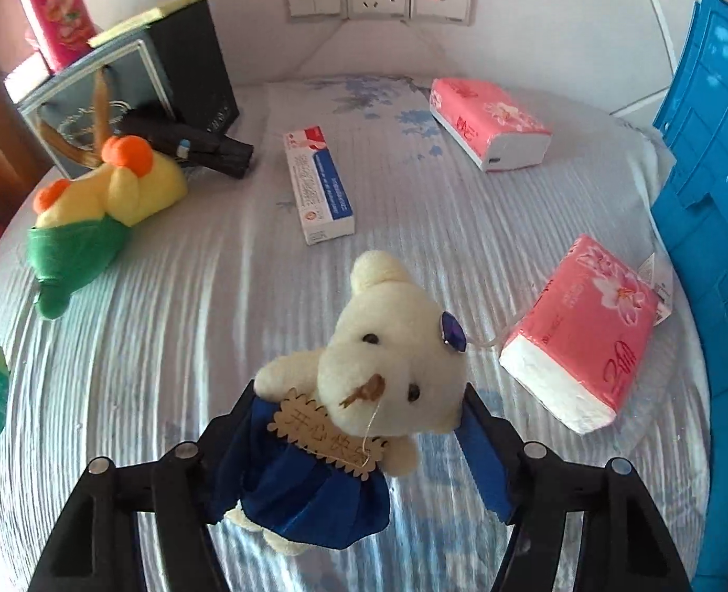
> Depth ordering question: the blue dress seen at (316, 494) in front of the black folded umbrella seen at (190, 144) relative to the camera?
Yes.
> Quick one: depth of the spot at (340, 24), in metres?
0.316 m.
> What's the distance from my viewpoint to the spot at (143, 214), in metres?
I'd say 0.239 m.
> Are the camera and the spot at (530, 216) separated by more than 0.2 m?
Yes.
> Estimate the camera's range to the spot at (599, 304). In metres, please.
0.161 m from the camera.
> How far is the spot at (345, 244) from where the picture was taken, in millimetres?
It's 241 mm away.
